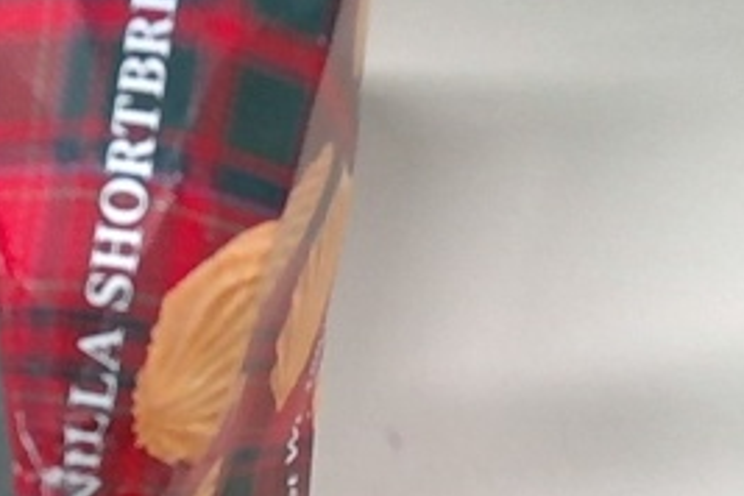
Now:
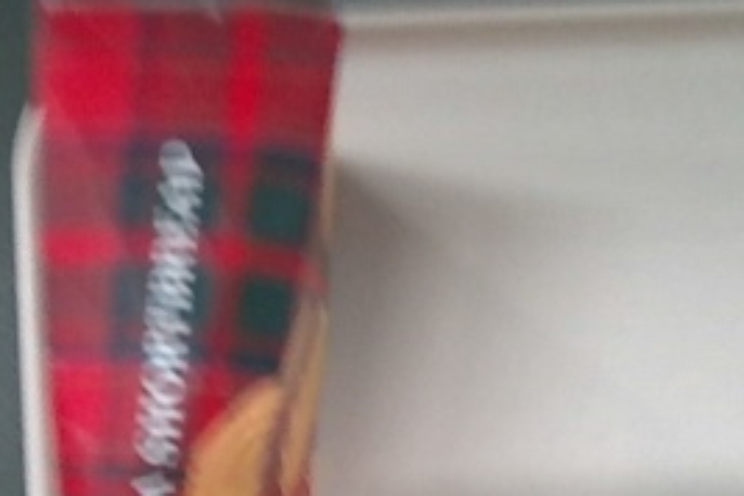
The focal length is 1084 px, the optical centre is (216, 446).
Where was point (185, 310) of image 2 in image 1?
moved
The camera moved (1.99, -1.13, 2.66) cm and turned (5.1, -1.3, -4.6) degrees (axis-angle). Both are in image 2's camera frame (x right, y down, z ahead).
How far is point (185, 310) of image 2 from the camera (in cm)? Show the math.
Match in image 1: it moved, so can't triangulate
Depth by eye ≈ 13.8 cm
